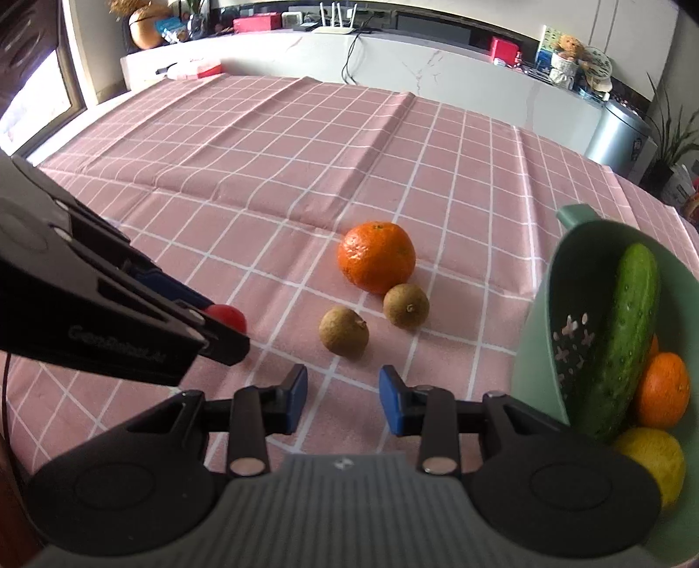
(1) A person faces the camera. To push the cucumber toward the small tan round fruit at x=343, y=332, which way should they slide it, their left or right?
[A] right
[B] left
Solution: A
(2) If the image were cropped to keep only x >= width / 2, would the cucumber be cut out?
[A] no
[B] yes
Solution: A
